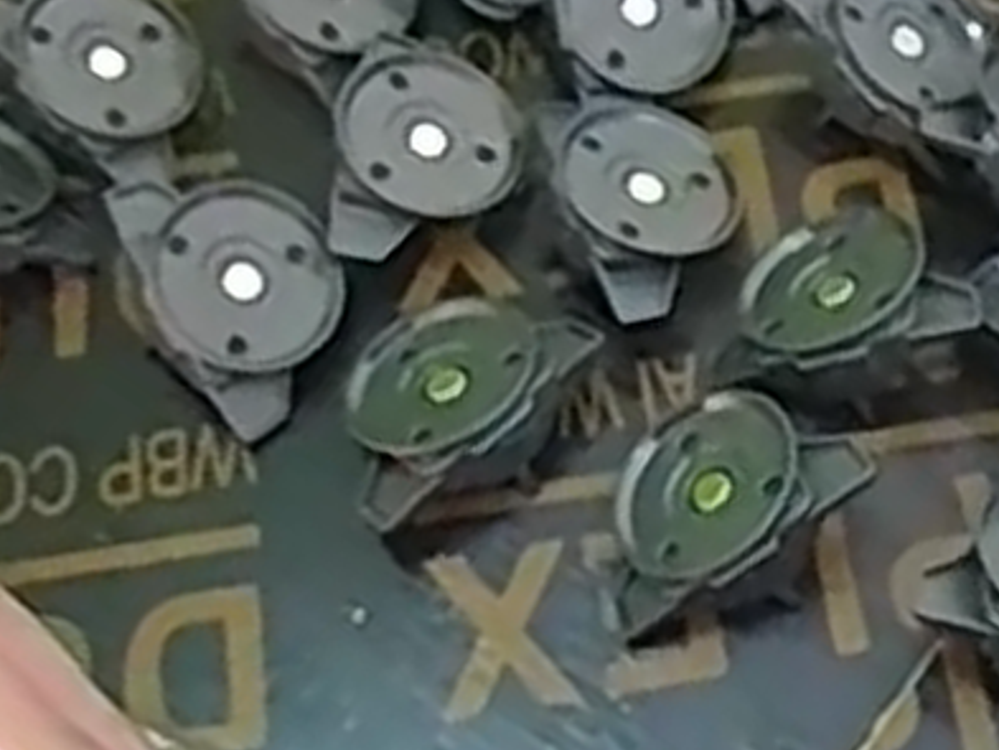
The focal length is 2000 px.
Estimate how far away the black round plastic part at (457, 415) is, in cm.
44.1
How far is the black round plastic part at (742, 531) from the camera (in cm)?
42.7
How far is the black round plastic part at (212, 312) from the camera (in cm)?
45.5
